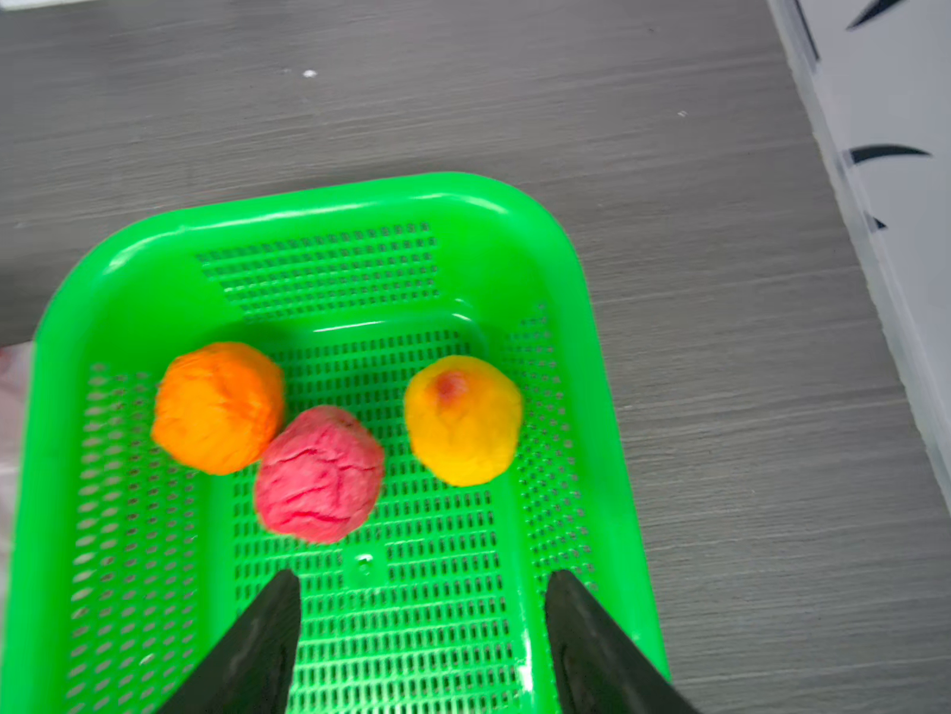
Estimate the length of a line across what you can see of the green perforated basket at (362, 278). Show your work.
Actual size ≈ 26.8 cm
Edge pixels: (25, 443), (619, 443)
Size in pixels = 619 - 25 = 594 px
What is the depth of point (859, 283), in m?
0.277
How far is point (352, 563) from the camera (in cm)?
25.2
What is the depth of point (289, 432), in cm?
22.1
